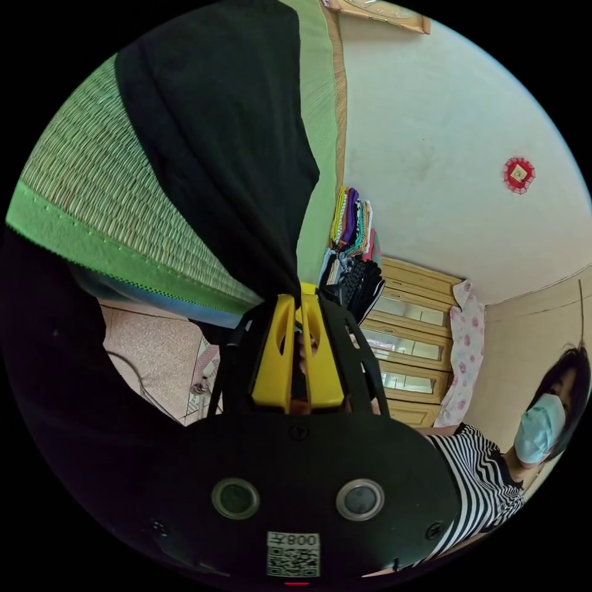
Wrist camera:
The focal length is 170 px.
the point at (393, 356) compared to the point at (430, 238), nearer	the point at (430, 238)
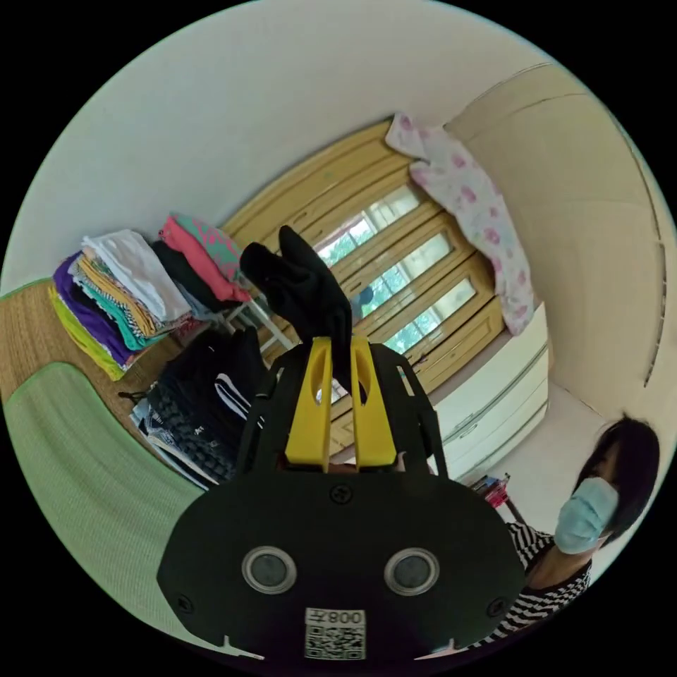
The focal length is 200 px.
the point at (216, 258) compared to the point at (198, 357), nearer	the point at (198, 357)
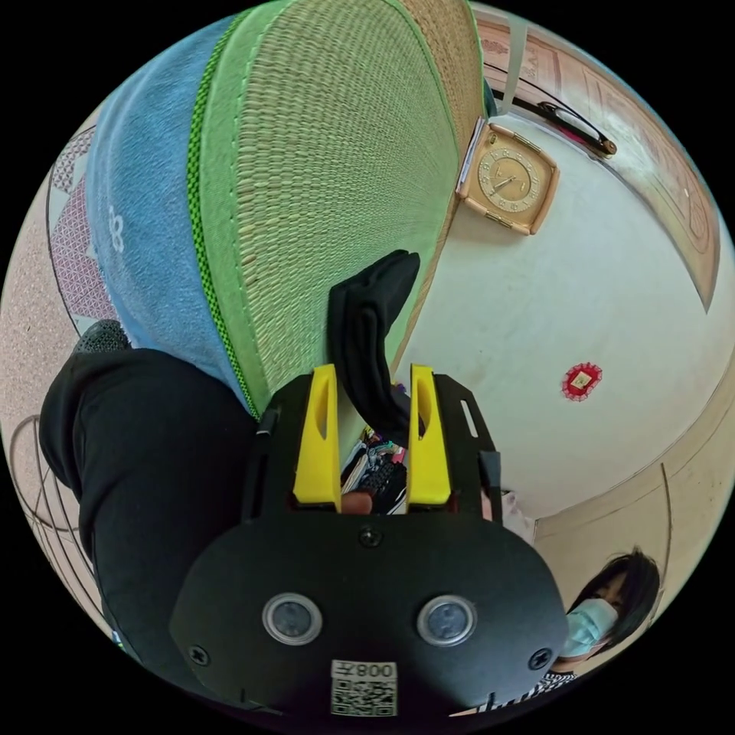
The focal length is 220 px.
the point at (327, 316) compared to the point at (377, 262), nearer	the point at (327, 316)
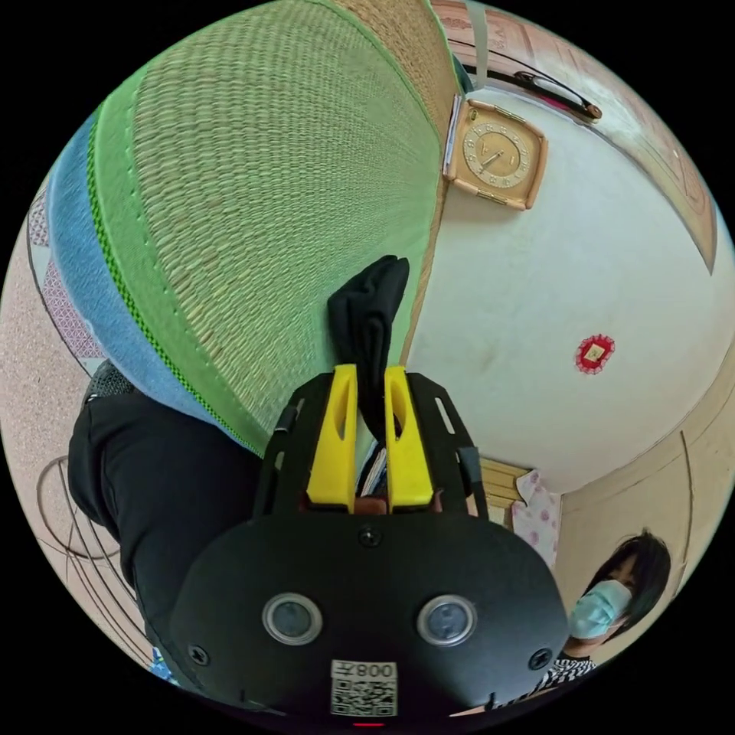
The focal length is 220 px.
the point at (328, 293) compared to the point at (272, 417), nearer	the point at (272, 417)
